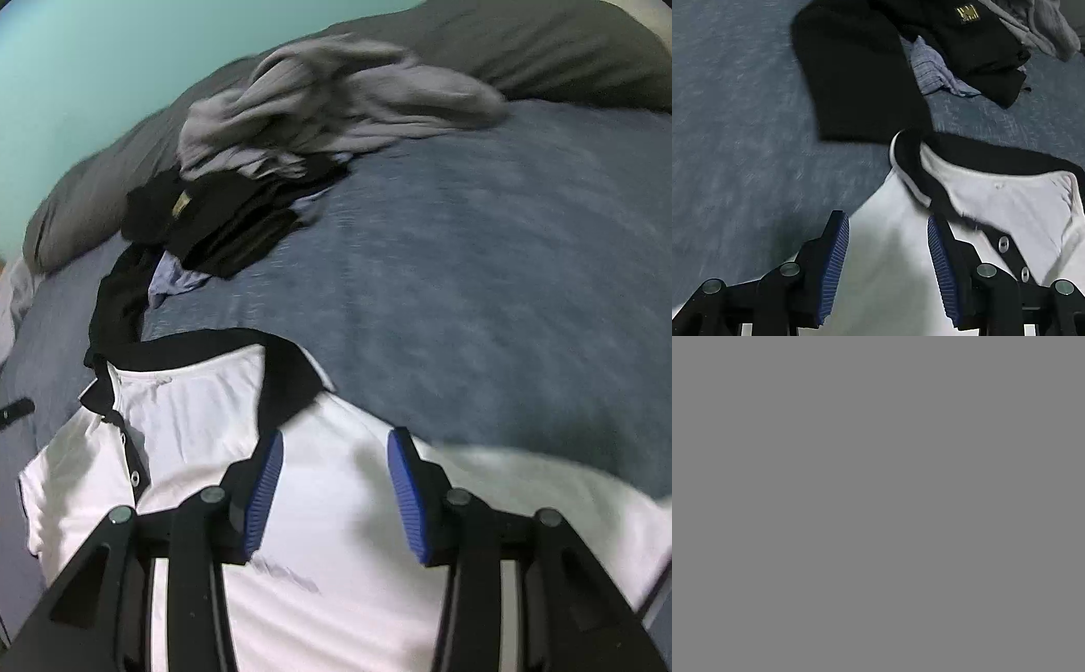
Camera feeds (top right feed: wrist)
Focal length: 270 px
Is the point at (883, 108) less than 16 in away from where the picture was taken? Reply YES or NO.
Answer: YES.
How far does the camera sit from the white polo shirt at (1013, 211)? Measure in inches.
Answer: 9.8 in.
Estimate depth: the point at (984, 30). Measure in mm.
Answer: 313 mm.
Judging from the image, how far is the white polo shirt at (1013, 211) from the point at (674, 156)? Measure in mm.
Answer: 319 mm.
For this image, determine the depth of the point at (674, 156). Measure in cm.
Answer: 17.2 cm.
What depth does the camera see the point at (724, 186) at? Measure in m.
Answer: 0.179 m.
